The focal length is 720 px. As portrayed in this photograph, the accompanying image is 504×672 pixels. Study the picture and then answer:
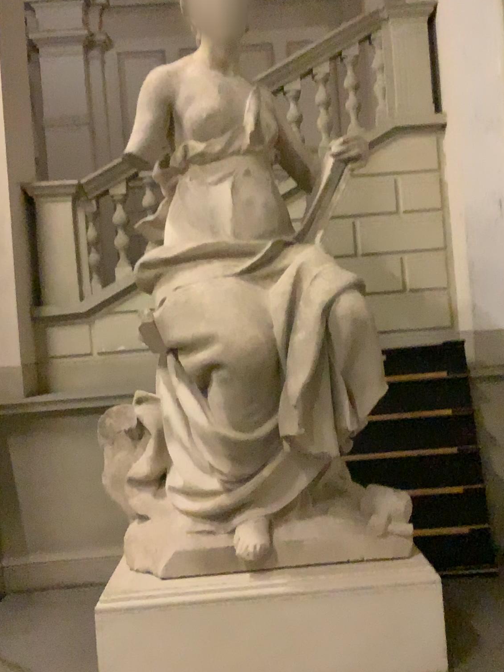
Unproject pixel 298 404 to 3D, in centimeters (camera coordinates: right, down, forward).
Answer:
(20, 30, 317)

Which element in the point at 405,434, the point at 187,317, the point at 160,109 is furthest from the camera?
the point at 405,434

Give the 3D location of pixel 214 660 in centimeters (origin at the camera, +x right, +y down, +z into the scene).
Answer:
(-17, 147, 332)

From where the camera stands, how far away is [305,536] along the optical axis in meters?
3.48

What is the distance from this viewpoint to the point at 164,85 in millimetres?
3690

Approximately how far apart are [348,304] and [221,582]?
1.42 metres

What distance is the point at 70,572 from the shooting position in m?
4.91

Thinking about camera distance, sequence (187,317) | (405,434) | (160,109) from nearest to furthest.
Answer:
(187,317) < (160,109) < (405,434)

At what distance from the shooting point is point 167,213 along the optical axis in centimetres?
368

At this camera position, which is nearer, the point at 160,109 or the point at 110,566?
the point at 160,109

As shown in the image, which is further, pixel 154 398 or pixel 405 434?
pixel 405 434

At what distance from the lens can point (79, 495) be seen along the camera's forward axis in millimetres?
5031

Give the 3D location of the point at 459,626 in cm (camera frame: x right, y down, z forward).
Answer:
(110, 153, 381)

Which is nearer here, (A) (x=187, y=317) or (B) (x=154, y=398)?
(A) (x=187, y=317)

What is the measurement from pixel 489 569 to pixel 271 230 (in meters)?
2.63

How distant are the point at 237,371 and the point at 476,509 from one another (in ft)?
8.05

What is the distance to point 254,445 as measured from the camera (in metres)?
3.28

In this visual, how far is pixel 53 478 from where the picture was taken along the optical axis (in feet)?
16.5

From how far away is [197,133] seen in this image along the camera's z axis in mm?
3654

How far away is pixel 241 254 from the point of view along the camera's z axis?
138 inches

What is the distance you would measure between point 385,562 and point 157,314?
5.27ft

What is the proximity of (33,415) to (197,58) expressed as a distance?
2.64m

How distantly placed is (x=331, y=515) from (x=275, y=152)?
6.57ft
